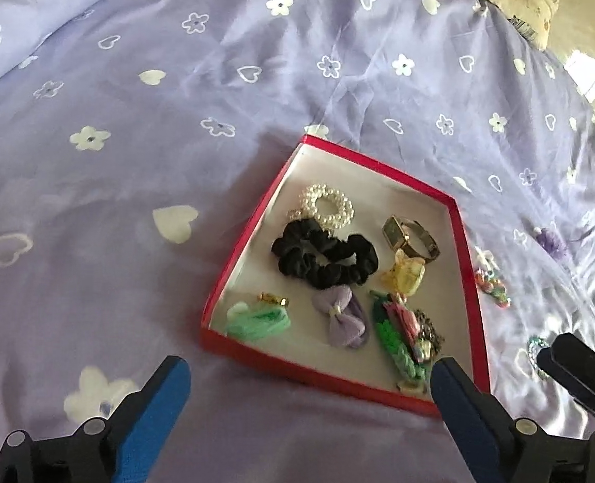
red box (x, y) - (242, 253)
